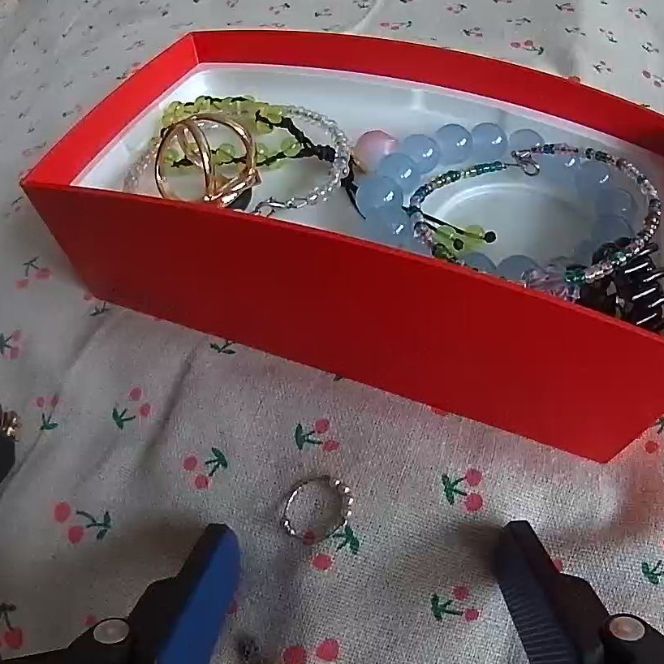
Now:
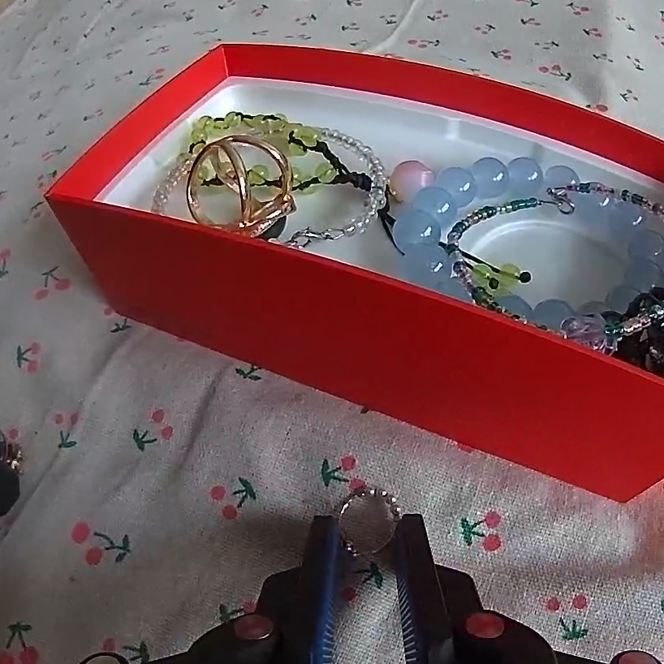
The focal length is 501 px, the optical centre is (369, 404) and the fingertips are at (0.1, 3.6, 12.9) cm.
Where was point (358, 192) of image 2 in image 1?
[322, 164]
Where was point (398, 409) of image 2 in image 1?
[370, 375]
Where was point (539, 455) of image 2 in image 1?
[513, 416]
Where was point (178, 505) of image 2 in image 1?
[155, 479]
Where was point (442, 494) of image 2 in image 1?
[419, 452]
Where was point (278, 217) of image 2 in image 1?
[243, 190]
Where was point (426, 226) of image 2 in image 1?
[388, 191]
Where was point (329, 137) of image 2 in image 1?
[295, 114]
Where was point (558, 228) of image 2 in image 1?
[524, 190]
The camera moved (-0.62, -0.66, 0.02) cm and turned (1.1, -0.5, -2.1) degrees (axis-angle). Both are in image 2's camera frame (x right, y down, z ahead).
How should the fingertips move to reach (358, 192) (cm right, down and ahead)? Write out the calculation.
In image 1: (322, 164)
Lens distortion: too large to triangulate
Depth ≈ 12.9 cm
Right of the camera ≈ -0.3 cm
Down from the camera ≈ -5.8 cm
From the fingertips = (right, down, depth) - fingertips = (-0.3, -5.8, 12.9) - (0.1, 3.6, 12.9) = (-0.4, -9.4, 0.0) cm
Between the fingers? no
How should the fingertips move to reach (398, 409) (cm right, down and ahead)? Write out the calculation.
In image 1: (370, 375)
Lens distortion: small
Without the rotation = (370, 375) rotated by (-1.1, 0.5, 2.1) degrees = (375, 385)
Disparity in y = 385 - 409 = -24 px
Pixels from centre = 385 - 404 = -19 px
Depth = (focal length * move down - pixels from centre * move ahead) / disparity = (501 * (-0.66) - (-19) * 0.02) / (-24) = (-330.66 - (-0.38)) / (-24) = -330.28 / (-24) = 13.8 cm
Right of the camera = (x - centre x) * depth / focal length = (398 - 369) * 13.8 / 501 = 0.8 cm
Down from the camera = (y - centre y) * depth / focal length = (409 - 404) * 13.8 / 501 = 0.1 cm
From the fingertips = (right, down, depth) - fingertips = (0.8, 0.1, 13.8) - (0.1, 3.6, 12.9) = (0.7, -3.5, 0.9) cm
Between the fingers? no
